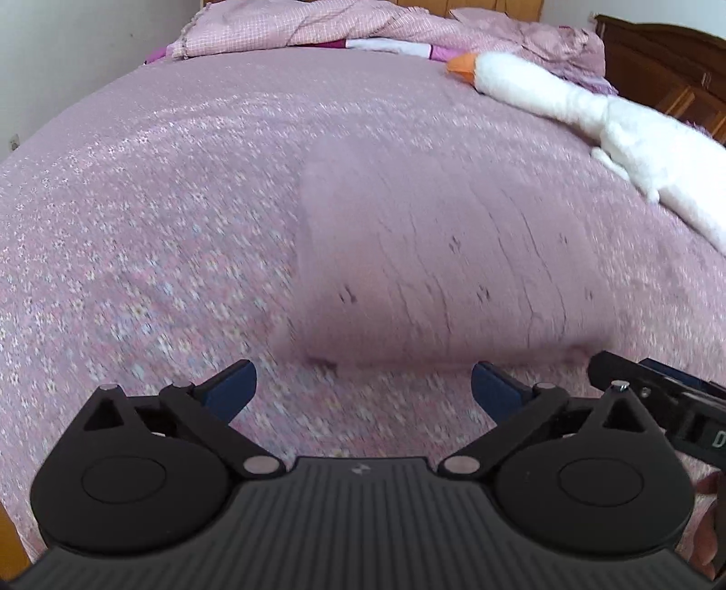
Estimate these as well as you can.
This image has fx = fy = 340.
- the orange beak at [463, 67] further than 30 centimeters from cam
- Yes.
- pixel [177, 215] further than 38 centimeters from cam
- No.
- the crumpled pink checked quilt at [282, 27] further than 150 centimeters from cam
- No.
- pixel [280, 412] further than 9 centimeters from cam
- Yes.
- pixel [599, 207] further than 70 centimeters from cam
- No.
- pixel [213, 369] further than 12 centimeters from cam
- Yes.
